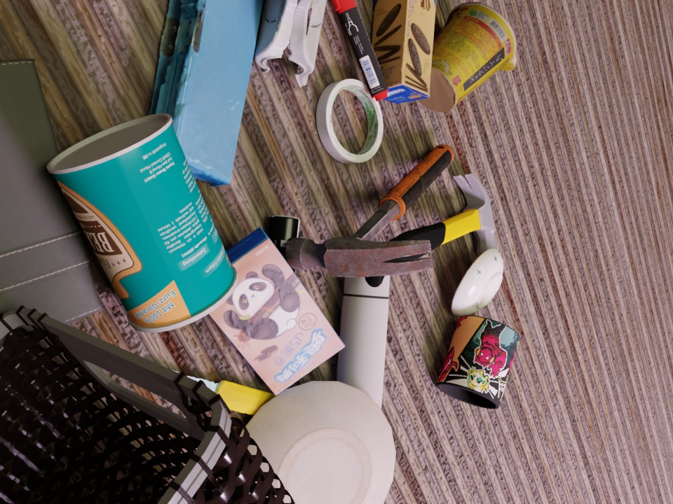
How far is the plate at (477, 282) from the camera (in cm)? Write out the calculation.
Edge pixels: (497, 249), (456, 315)
Real size ≈ 10.5 cm
Size in the image = sqrt((497 - 456)^2 + (315 - 249)^2) = 78 px
Focal length ≈ 640 px
Distance = focal length * real size / size in the image = 640 * 10.5 / 78 = 86.2 cm
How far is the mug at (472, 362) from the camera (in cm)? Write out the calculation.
Edge pixels: (492, 319), (465, 402)
Real size ≈ 11.7 cm
Size in the image = sqrt((492 - 465)^2 + (402 - 319)^2) = 87 px
Distance = focal length * real size / size in the image = 640 * 11.7 / 87 = 86.1 cm
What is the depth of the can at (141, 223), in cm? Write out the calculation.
Edge pixels: (104, 130), (185, 325)
Real size ≈ 16.9 cm
Size in the image = sqrt((185 - 104)^2 + (325 - 130)^2) = 211 px
Distance = focal length * real size / size in the image = 640 * 16.9 / 211 = 51.3 cm
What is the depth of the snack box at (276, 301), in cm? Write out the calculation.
Edge pixels: (229, 249), (315, 369)
Real size ≈ 14.3 cm
Size in the image = sqrt((315 - 229)^2 + (369 - 249)^2) = 148 px
Distance = focal length * real size / size in the image = 640 * 14.3 / 148 = 61.8 cm
